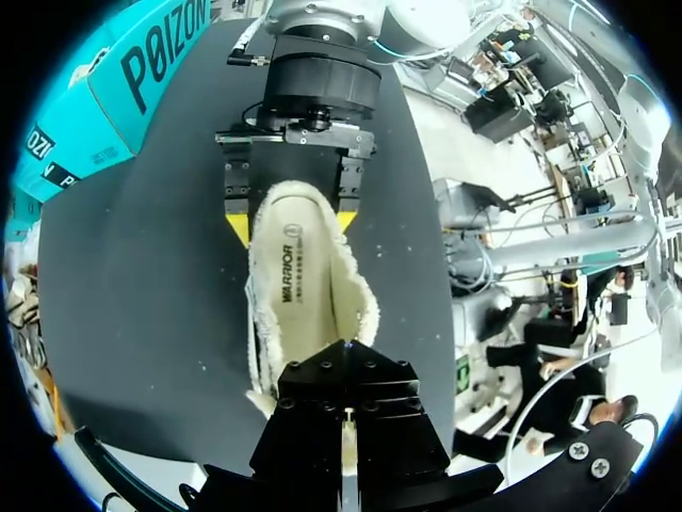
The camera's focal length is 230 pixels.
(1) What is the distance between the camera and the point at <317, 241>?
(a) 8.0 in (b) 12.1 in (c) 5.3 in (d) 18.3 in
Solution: a
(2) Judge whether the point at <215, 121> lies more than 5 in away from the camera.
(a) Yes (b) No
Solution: a
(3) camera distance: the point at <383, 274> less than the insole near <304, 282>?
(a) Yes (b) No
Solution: b
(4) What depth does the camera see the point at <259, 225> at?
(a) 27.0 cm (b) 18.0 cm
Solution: b
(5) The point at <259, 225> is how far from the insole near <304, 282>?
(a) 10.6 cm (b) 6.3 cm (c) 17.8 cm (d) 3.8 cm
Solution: b
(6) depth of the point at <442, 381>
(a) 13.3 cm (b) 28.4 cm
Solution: b
